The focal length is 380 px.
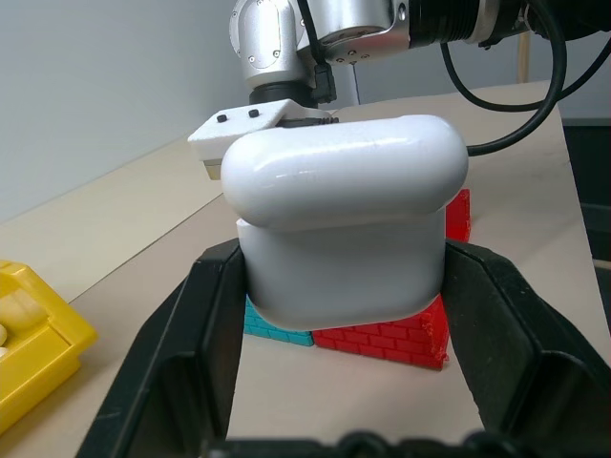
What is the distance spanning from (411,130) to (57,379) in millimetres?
243

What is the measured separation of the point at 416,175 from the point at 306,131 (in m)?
0.02

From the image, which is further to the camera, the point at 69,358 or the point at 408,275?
the point at 69,358

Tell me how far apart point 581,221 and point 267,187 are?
10.99 inches

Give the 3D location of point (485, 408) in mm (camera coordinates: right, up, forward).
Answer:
(36, -35, 73)

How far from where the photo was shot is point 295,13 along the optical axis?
0.23m

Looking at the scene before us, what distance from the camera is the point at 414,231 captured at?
0.281 feet

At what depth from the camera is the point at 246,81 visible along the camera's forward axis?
0.25 metres

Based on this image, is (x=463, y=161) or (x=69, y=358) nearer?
(x=463, y=161)

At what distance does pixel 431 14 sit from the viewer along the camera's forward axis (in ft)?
0.75

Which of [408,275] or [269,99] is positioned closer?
[408,275]

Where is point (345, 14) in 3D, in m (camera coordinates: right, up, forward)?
(0.023, 0.127, 0.218)

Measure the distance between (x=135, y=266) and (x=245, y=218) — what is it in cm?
31.1

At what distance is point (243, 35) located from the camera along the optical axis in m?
0.24

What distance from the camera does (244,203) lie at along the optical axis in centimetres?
7.3

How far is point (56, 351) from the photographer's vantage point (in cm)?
20.8

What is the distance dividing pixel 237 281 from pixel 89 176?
0.71 metres

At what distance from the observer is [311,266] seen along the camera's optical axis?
0.287ft

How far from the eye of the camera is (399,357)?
191mm

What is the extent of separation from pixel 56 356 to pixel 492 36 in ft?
1.08

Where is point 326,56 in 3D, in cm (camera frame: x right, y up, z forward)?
(1.4, 11.2, 24.1)
